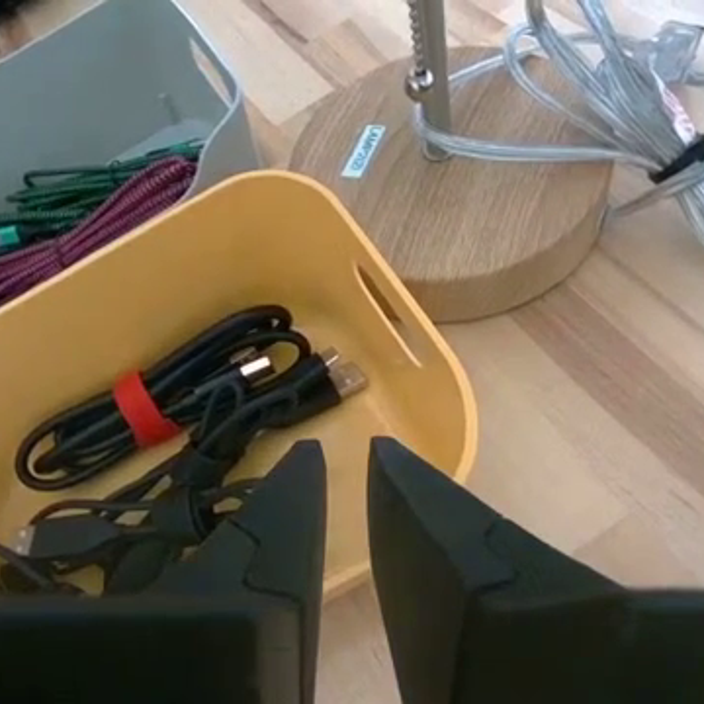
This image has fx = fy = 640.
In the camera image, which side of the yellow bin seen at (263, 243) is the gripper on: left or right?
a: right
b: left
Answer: a
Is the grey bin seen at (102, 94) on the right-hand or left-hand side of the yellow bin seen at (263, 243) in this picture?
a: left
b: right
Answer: a
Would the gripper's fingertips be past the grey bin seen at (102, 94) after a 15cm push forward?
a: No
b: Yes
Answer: a
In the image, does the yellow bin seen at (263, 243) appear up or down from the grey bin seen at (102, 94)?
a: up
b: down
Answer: b
